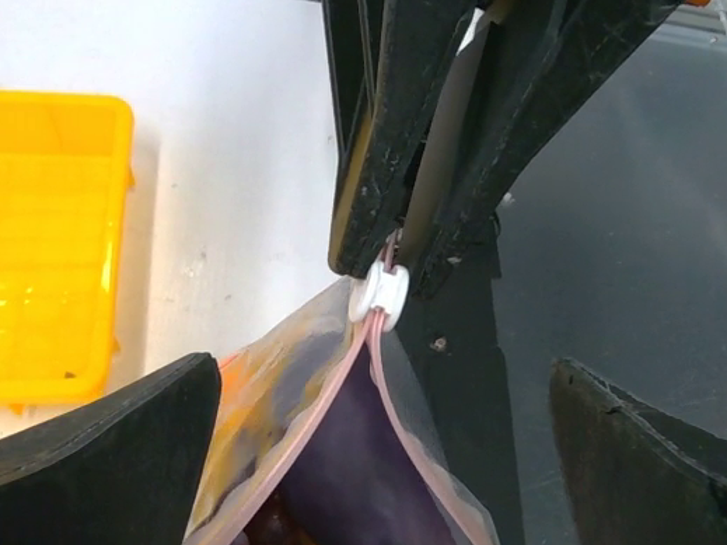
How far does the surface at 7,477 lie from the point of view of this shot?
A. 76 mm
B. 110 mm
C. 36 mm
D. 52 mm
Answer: A. 76 mm
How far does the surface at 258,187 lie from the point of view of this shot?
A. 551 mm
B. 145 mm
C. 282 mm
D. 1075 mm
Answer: A. 551 mm
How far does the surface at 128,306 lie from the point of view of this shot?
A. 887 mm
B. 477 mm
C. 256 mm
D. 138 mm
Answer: B. 477 mm
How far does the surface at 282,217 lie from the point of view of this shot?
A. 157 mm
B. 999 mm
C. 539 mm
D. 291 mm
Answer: C. 539 mm
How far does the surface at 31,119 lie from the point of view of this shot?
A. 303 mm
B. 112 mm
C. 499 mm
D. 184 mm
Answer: C. 499 mm
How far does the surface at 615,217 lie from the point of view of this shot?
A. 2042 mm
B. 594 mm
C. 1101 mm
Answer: B. 594 mm
